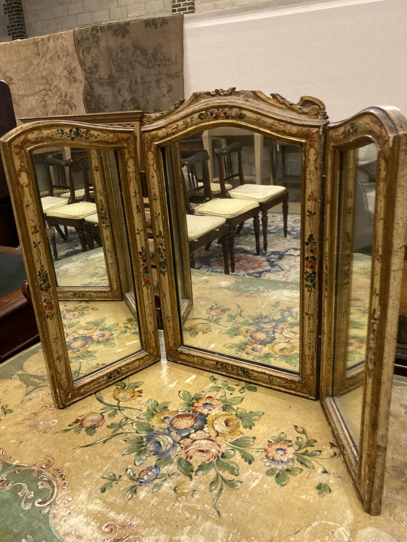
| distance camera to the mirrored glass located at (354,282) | 106.0 centimeters. |
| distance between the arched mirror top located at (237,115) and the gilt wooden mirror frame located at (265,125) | 5.9 centimeters. |
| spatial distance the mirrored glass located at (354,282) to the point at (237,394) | 36.8 centimeters. |
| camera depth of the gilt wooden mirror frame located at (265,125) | 111.4 centimeters. |
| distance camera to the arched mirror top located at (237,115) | 113.8 centimeters. |
